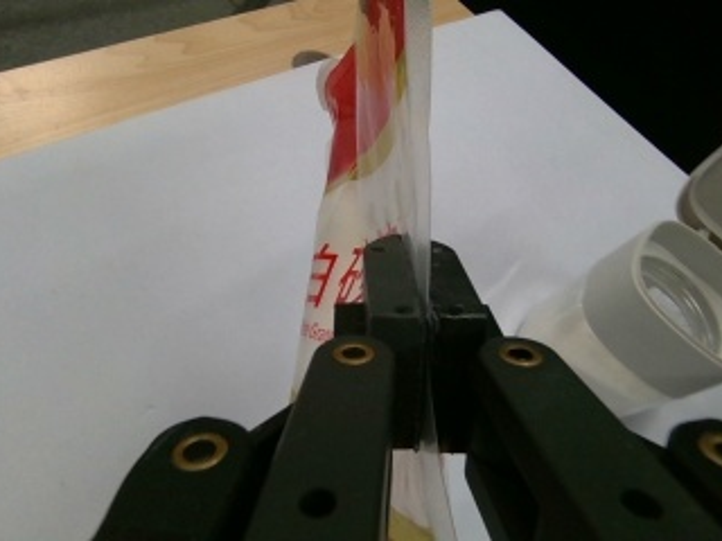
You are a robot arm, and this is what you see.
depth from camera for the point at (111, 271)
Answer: about 25.0 cm
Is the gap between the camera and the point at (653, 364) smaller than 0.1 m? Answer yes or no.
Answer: no
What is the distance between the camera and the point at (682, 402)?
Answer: about 33.3 cm
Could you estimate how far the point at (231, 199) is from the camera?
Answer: about 29.7 cm
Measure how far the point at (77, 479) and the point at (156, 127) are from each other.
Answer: about 20.7 cm
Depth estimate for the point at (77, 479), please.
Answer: about 20.1 cm
